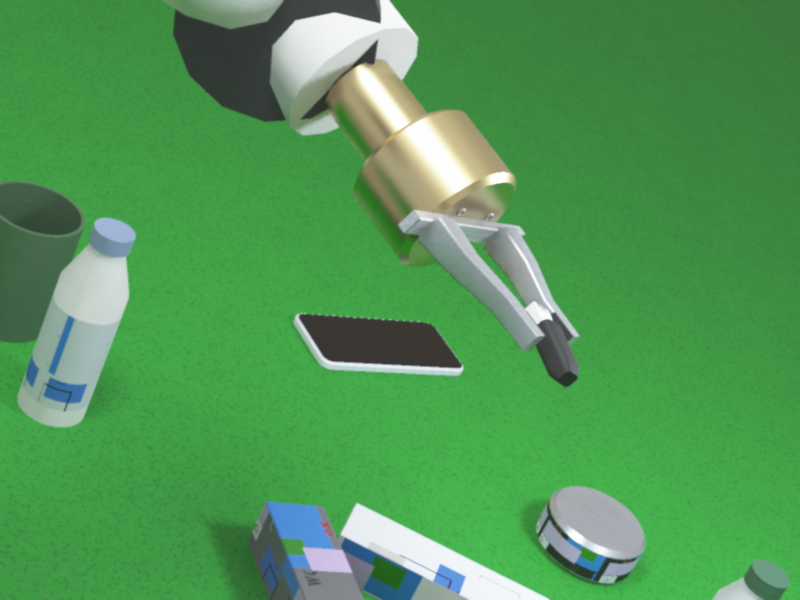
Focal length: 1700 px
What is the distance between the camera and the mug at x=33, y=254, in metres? about 1.27 m
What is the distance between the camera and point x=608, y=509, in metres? about 1.38 m
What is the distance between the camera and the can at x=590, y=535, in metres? about 1.34 m
